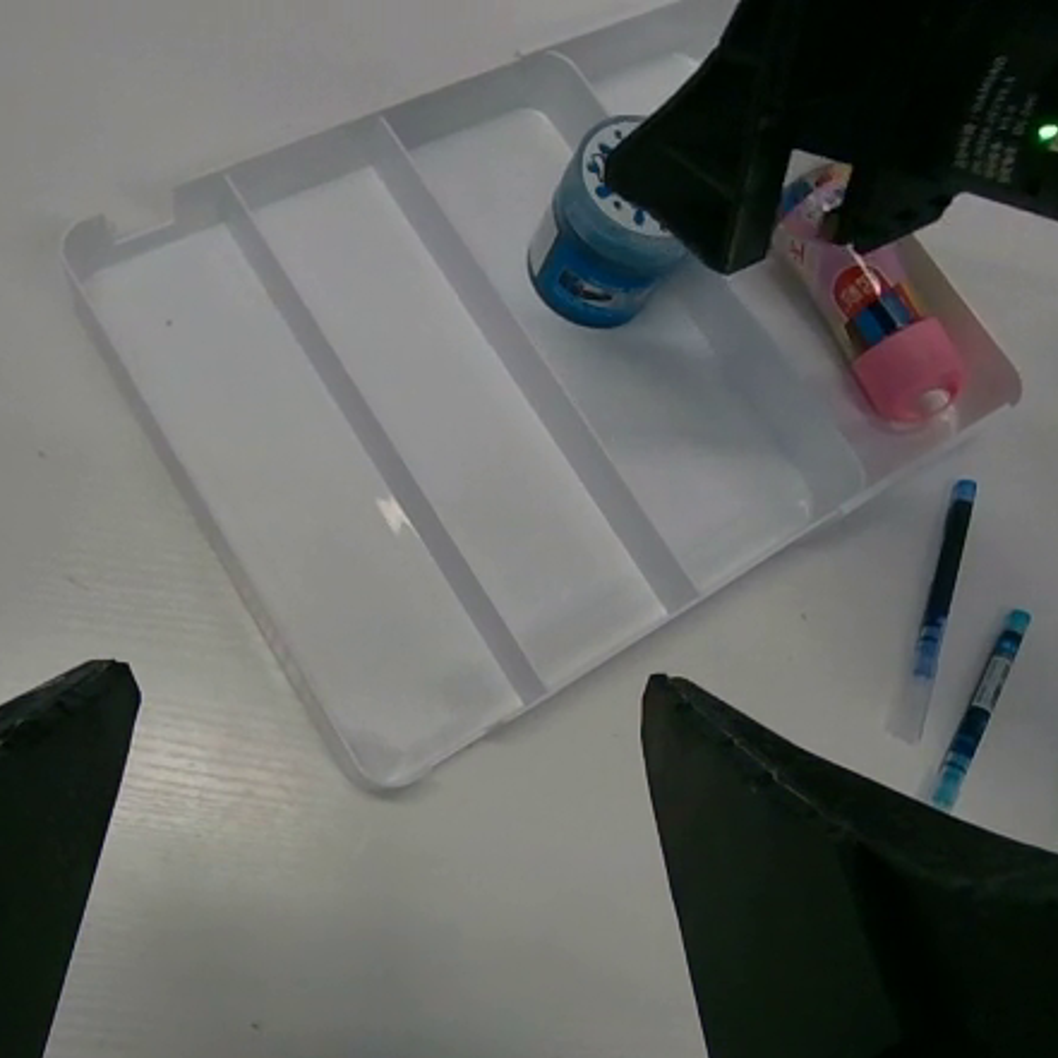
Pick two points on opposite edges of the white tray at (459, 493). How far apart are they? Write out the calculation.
Actual size ≈ 27.0 cm
Edges: (393, 108), (698, 599)
Size in the image = √((698 - 393)² + (599 - 108)²) = 578 px
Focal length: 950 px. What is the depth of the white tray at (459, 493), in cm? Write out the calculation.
Depth = focal length · actual size / size in the image = 950 · 27.0 / 578 = 44.4 cm
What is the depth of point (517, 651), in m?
0.39
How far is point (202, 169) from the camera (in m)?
0.44
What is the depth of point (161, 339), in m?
0.41
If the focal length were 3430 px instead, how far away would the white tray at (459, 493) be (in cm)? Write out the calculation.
Depth = focal length · actual size / size in the image = 3430 · 27.0 / 578 = 160.2 cm
